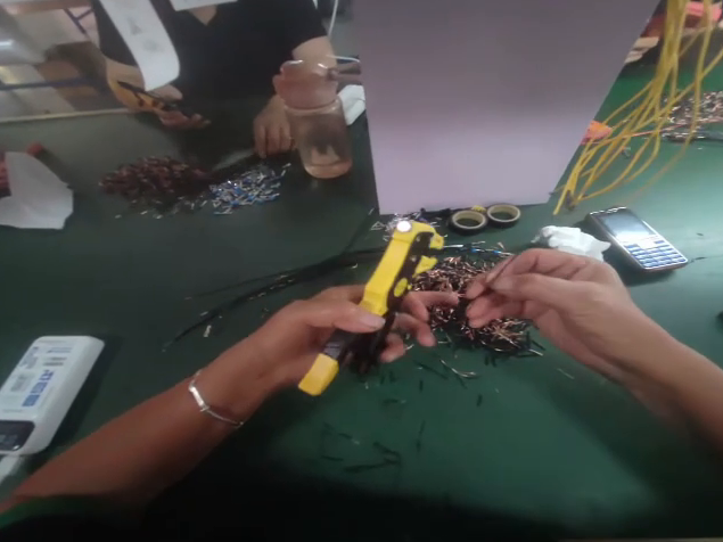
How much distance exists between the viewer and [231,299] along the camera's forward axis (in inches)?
17.87

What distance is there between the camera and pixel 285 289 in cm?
45.1

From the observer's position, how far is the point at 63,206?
0.620m

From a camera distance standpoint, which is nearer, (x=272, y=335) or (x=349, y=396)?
(x=272, y=335)

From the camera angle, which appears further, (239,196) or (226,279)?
(239,196)

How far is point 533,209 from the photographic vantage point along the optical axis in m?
0.480

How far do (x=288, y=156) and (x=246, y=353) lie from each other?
517mm

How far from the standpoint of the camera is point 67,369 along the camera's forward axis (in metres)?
0.392

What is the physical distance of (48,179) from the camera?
0.648 meters

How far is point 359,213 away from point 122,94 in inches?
18.49

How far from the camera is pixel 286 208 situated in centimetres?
55.8

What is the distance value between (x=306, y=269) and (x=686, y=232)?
48.9 cm

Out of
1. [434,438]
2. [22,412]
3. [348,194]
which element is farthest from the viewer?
[348,194]

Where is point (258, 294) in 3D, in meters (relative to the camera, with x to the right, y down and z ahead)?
(-0.128, 0.040, 0.450)

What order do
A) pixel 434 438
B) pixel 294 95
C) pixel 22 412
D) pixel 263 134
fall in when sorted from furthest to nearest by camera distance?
1. pixel 263 134
2. pixel 294 95
3. pixel 22 412
4. pixel 434 438

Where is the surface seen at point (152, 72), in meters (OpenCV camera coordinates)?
(-0.122, -0.154, 0.218)

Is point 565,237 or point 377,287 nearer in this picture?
point 377,287

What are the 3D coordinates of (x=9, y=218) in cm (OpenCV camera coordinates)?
(-57.3, -11.3, 60.8)

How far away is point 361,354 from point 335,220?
0.956 feet

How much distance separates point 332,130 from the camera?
0.515 m

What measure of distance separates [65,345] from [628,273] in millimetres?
652

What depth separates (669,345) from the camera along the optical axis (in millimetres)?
216

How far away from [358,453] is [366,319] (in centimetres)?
20.0
